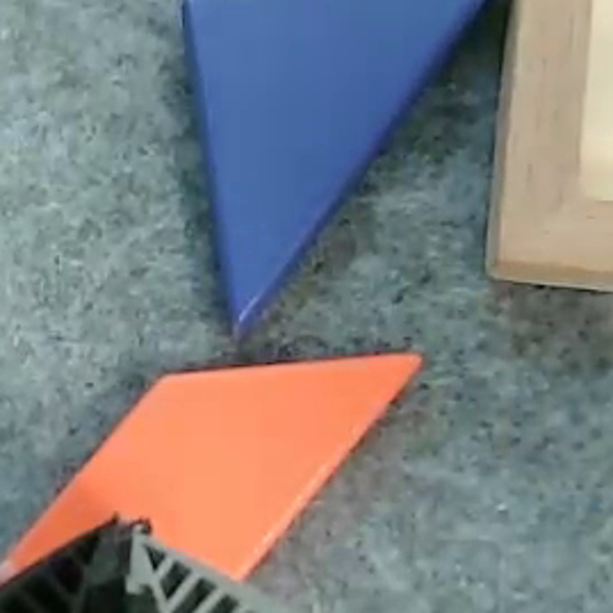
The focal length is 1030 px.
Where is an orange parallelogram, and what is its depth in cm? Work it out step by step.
Location: (242, 452)
Endpoints: (133, 408), (282, 535)
Apparent size = √((282 - 133)² + (535 - 408)²) = 196 px
True size ≈ 2.5 cm
Distance = focal length × true size / apparent size = 1030 × 2.5 / 196 = 13.1 cm
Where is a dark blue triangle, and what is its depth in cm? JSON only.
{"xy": [320, 78], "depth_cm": 13.9}
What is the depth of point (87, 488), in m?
0.133
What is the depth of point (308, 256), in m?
0.144
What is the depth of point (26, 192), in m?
0.150
